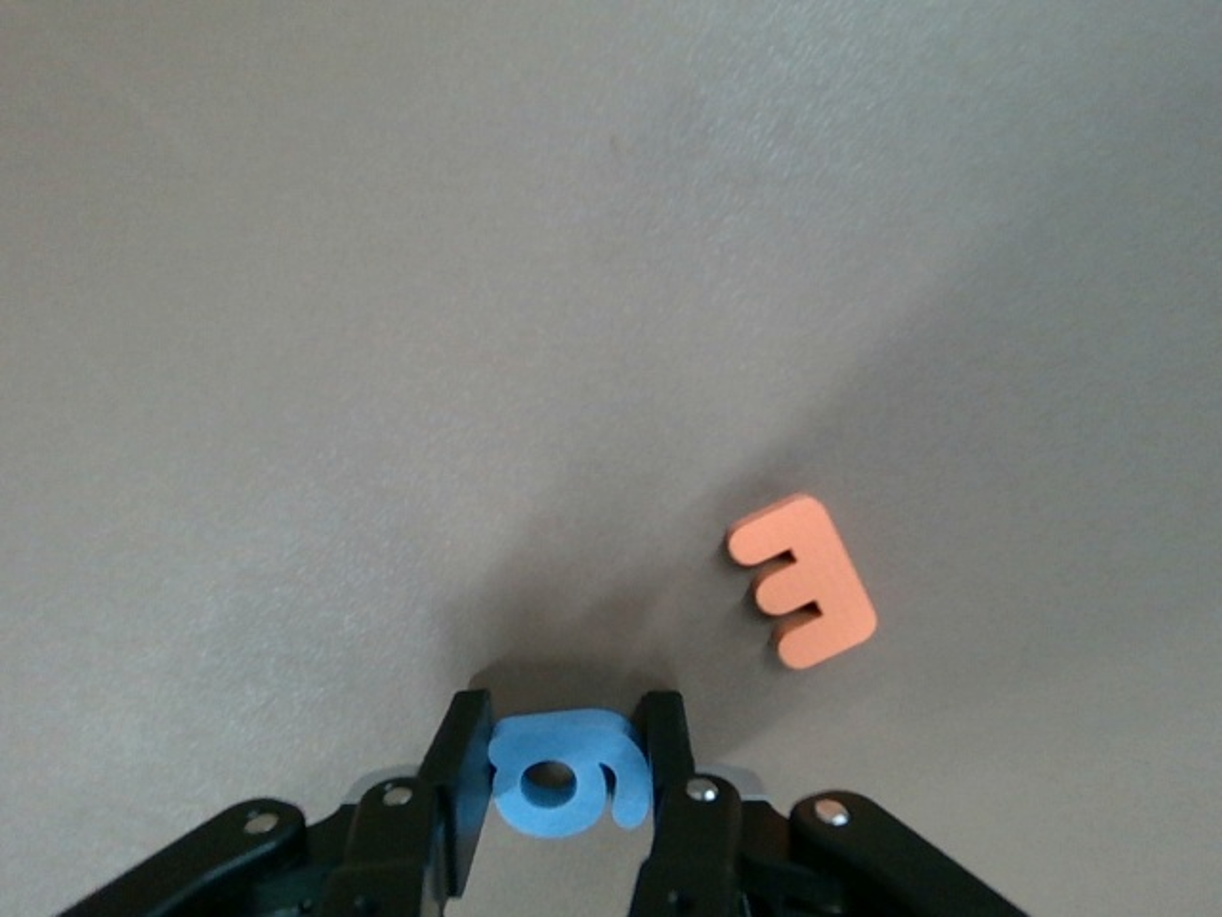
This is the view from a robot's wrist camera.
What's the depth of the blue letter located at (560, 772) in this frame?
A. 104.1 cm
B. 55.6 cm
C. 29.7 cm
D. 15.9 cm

D.

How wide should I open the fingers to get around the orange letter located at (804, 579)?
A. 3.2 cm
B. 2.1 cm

B.

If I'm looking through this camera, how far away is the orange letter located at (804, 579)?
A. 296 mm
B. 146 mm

B.

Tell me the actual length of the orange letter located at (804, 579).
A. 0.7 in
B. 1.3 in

B.

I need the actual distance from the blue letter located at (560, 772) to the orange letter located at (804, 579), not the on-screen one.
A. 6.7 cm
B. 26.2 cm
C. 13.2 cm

A.

